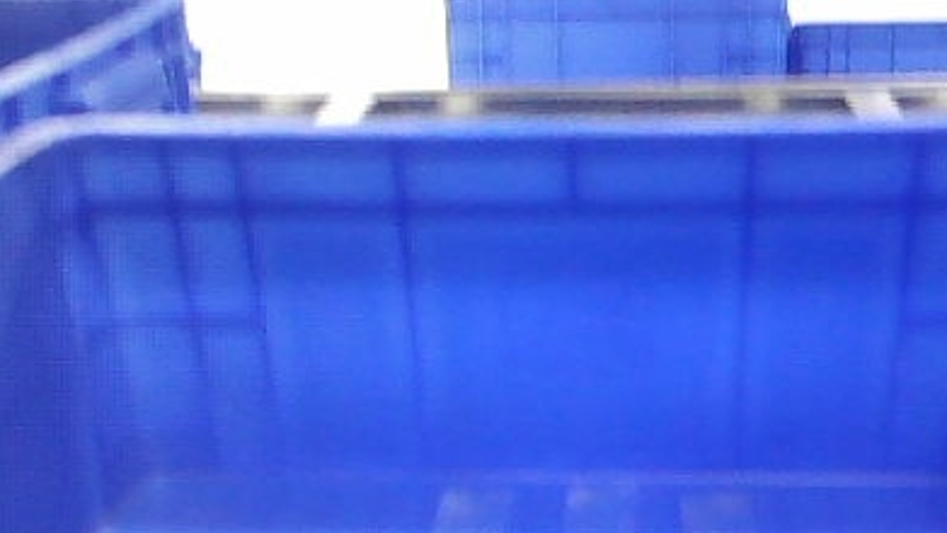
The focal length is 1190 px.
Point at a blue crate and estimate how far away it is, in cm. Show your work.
Position in the image: (567, 35)
Edge pixels: (449, 38), (788, 31)
Apparent span = √((788 − 449)² + (38 − 31)²) = 339 px
True span ≈ 42.4 cm
Distance from the camera = focal length × true span ÷ apparent span = 1190 × 42.4 ÷ 339 = 148.8 cm
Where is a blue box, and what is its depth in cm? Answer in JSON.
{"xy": [911, 47], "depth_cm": 180.7}
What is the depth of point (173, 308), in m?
0.505
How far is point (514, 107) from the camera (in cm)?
114.6
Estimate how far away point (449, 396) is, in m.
0.515
